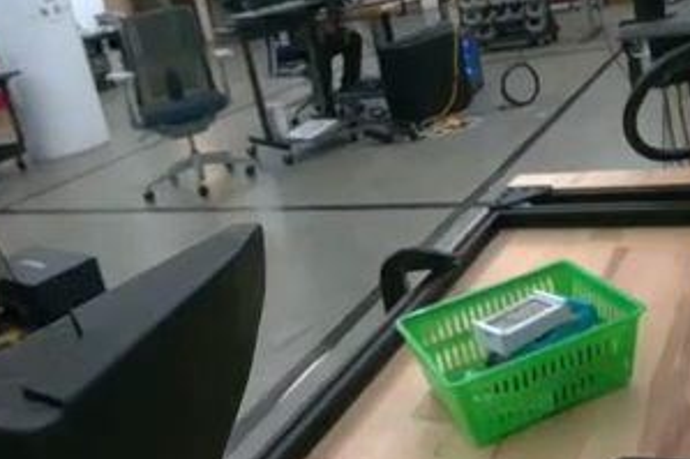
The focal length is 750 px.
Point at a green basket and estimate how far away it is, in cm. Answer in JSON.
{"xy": [499, 397], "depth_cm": 48.8}
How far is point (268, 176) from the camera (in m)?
4.632
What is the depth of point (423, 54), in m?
4.852
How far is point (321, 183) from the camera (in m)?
4.290
